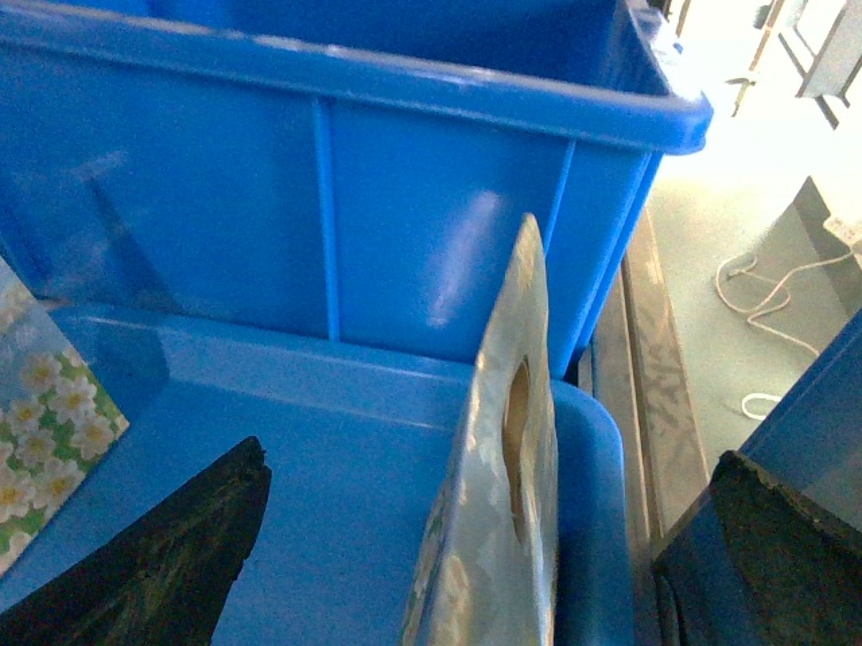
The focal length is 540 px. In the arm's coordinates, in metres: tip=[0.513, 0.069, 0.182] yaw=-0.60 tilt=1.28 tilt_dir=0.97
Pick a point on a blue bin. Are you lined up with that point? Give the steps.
Blue bin: at (330, 185)
Spot straight below the gripper: (491, 456)
Offset right in the image: about -0.059 m
Offset up in the image: about 0.143 m
Image right, in the arm's axes = (cos(yaw), sin(yaw)) = (cos(-0.60), sin(-0.60)) = (0.825, -0.565)
Image up, in the arm's axes = (-sin(yaw), cos(yaw)) = (0.565, 0.825)
Move = offset right * image right + offset up * image up = -0.059 * (0.825, -0.565) + 0.143 * (0.565, 0.825) = (0.032, 0.151) m
Target = tip + move = (0.513, 0.069) + (0.032, 0.151) = (0.545, 0.220) m
Length of the move = sqrt(0.032^2 + 0.151^2) = 0.154 m
Lined up (within 0.02 m)? 0.154 >= 0.02, so no
